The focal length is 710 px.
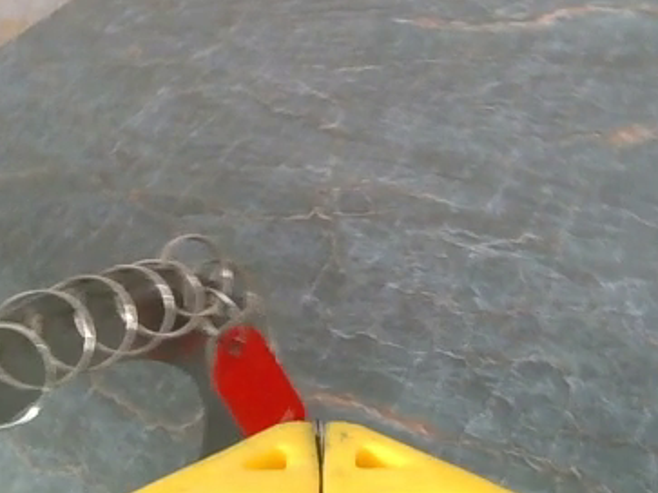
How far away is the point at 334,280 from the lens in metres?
0.324

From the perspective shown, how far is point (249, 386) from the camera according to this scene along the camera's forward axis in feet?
0.648

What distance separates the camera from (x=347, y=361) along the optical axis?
29.3cm

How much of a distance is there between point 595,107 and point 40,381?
28.2 cm

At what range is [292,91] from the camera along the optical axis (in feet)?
1.426

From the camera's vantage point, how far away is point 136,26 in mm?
572

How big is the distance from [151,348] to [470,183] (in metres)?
0.198

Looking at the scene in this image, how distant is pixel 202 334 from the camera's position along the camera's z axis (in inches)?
7.46

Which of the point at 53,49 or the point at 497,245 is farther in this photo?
the point at 53,49

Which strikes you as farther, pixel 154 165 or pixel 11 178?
pixel 11 178

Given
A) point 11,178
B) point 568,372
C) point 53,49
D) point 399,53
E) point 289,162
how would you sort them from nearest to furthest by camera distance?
point 568,372
point 289,162
point 399,53
point 11,178
point 53,49

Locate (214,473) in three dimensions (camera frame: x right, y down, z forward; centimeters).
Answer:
(-1.2, 2.4, 7.8)

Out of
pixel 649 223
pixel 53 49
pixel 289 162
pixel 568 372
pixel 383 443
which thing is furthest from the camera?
pixel 53 49

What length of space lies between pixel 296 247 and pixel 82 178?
0.179 meters

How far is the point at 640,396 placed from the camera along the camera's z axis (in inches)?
9.63

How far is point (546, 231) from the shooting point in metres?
0.303

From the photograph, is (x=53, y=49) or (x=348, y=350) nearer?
(x=348, y=350)

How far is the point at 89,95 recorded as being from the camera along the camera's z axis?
51.8 centimetres

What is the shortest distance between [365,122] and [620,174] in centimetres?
14.1

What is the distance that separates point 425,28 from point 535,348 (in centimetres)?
24.1

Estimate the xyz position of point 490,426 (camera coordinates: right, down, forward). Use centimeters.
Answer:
(5.7, 6.3, 25.5)

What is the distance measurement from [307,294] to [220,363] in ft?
0.434

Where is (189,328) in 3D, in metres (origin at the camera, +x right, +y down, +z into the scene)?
(-0.036, 0.021, 0.186)
